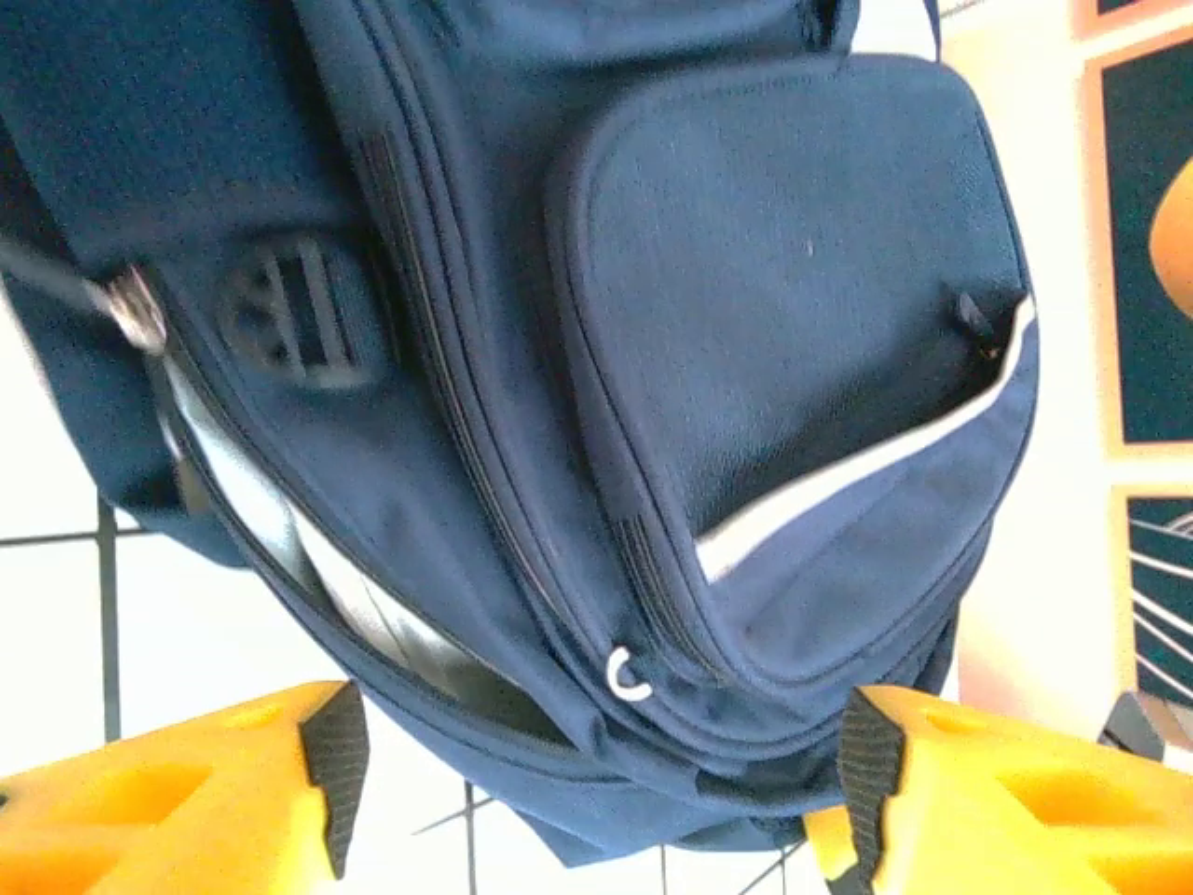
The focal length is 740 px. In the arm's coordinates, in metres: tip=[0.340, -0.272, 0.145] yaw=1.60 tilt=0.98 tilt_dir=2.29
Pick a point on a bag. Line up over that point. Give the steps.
Bag: at (582, 344)
Spot straight below the gripper: (194, 623)
Gap right in the image ≈ 0.034 m
Gap up in the image ≈ 0.060 m
Image right, in the arm's axes = (cos(yaw), sin(yaw)) = (cos(1.60), sin(1.60)) = (-0.029, 1.000)
Image up, in the arm's axes = (-sin(yaw), cos(yaw)) = (-1.000, -0.029)
Move = gap right · image right + gap up · image up = 0.034 · (-0.029, 1.000) + 0.060 · (-1.000, -0.029) = (-0.061, 0.032) m
Target = tip + move = (0.340, -0.272) + (-0.061, 0.032) = (0.279, -0.240) m
Length of the move = √((-0.061)² + 0.032²) = 0.069 m
Lined up already (within 0.02 m)? 0.069 ≥ 0.02, so no
